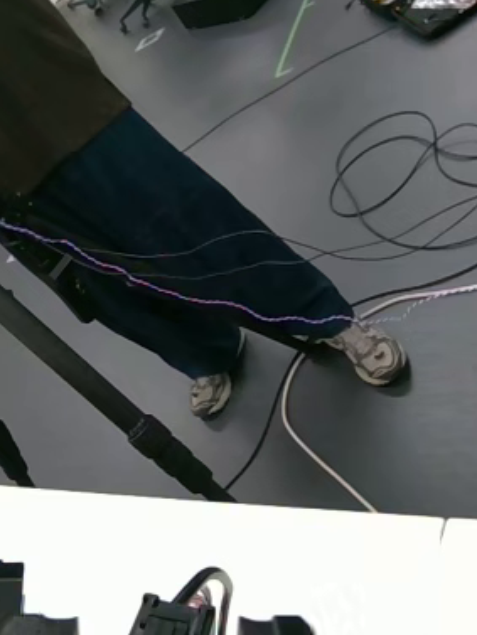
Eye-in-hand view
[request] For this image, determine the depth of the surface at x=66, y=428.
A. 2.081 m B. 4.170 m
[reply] A. 2.081 m
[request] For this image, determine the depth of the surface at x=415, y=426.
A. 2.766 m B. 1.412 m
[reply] B. 1.412 m
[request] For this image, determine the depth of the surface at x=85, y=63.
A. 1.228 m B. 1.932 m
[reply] A. 1.228 m
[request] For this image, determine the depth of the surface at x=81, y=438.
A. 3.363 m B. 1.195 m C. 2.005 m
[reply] C. 2.005 m
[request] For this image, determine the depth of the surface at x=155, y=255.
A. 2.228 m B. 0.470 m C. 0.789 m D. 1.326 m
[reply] D. 1.326 m
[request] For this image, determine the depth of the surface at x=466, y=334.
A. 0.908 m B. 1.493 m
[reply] B. 1.493 m
